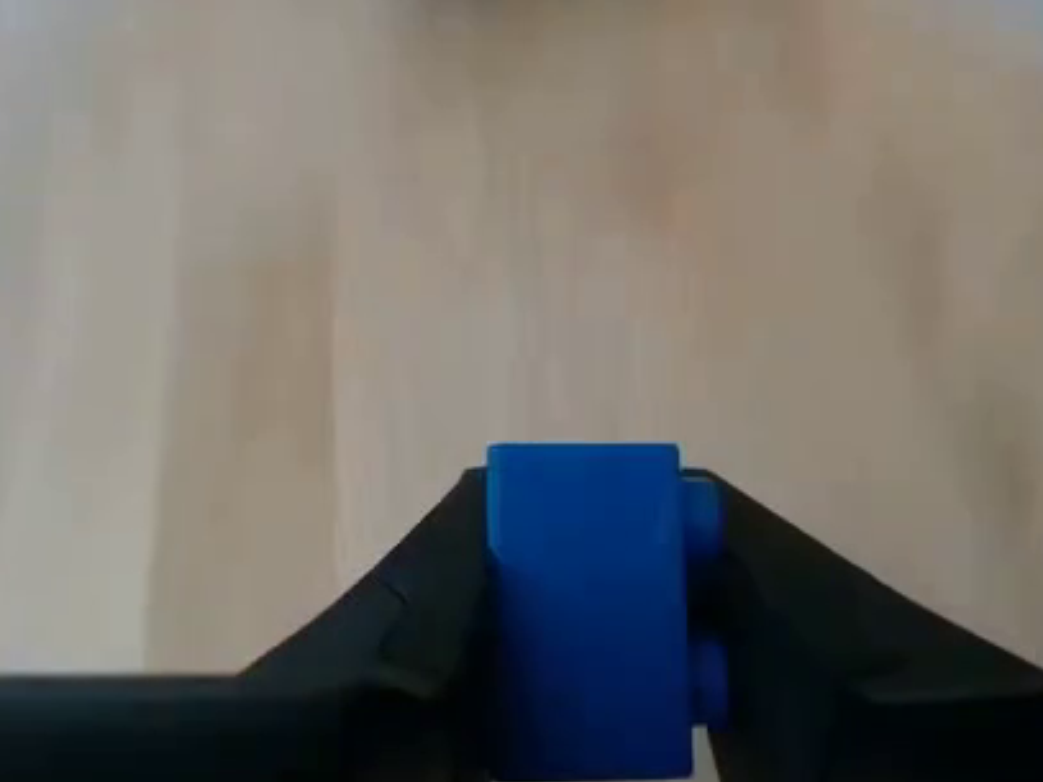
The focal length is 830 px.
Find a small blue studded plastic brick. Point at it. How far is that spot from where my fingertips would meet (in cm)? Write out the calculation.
Where the fingertips would meet: pixel (586, 522), depth ~ 11.0 cm
Small blue studded plastic brick: pixel (583, 606), depth ~ 8.0 cm
Ahead = object depth - fingertip depth = 8.0 - 11.0 = -3.0 cm
Right of the fingertips ~ -0.3 cm
Down from the fingertips ~ 0.3 cm
Straight-line distance = sqrt(ahead**2 + right**2 + down**2) = sqrt((-3.0)**2 + (-0.3)**2 + 0.3**2) = 3.0 cm
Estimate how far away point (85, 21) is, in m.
0.30
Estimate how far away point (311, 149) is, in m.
0.25
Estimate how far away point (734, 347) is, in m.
0.19
